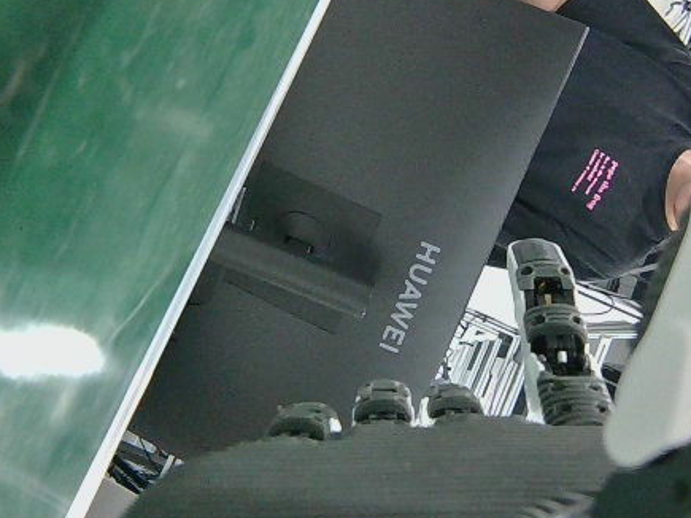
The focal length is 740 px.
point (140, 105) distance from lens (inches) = 7.5
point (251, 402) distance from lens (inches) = 28.5
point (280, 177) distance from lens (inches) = 26.5
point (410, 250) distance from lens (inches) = 25.6
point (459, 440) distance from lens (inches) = 3.7
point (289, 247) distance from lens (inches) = 24.3
